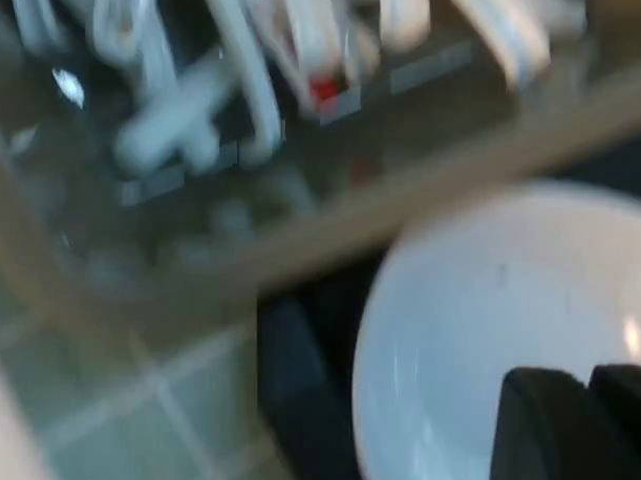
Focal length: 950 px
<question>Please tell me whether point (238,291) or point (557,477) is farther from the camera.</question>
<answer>Point (238,291) is farther.</answer>
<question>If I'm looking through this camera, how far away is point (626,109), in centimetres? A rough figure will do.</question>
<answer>Close to 25 cm.</answer>
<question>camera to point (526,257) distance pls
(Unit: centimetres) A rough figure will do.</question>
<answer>Approximately 32 cm.</answer>
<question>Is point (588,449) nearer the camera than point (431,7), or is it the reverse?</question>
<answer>I'd say point (588,449).</answer>
